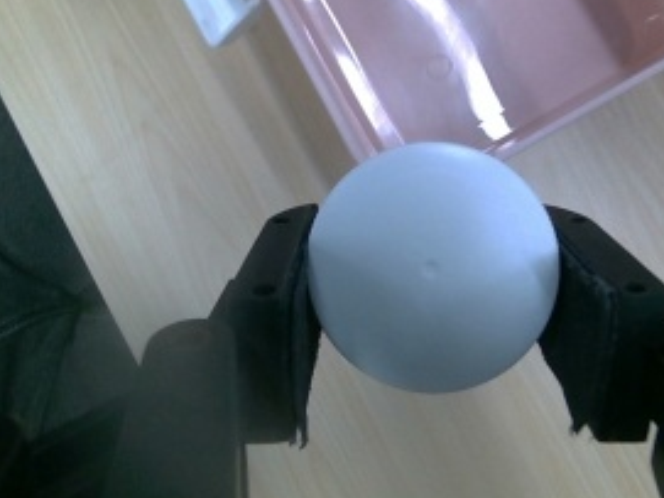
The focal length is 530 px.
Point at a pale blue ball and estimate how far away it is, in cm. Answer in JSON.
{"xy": [434, 283], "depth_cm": 8.2}
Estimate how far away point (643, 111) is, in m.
0.280
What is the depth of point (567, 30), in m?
0.278
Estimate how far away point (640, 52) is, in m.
0.275
